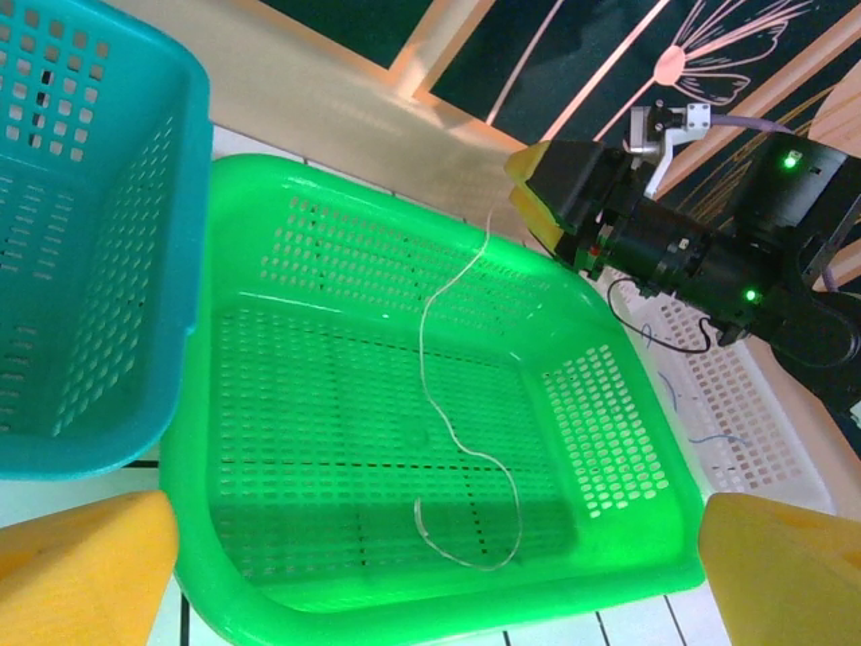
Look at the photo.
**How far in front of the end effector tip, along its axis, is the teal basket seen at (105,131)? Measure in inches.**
10.5 in.

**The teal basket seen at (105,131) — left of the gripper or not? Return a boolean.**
True

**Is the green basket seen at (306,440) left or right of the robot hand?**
Left.

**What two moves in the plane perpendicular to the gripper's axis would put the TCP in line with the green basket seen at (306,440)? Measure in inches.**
Left by 3.1 in, down by 5.5 in.

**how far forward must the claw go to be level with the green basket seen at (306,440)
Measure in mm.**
197 mm.

